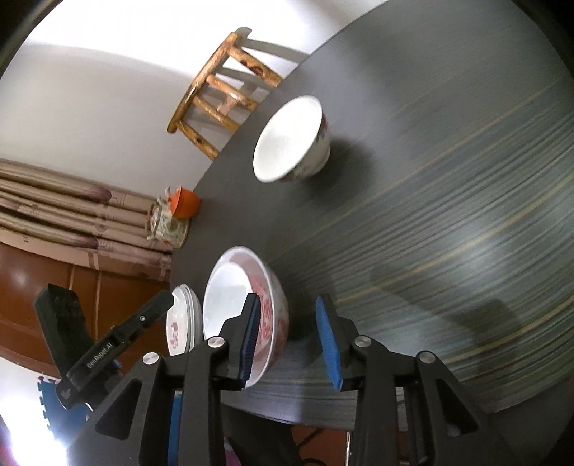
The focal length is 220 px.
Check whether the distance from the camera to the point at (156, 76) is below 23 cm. No.
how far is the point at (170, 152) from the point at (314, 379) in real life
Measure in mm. 888 mm.
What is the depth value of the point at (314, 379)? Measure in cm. 19.1 cm.
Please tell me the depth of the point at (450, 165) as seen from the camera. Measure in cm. 13.6 cm.
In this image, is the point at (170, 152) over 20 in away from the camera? Yes.
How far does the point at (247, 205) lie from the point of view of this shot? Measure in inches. 14.2 in.
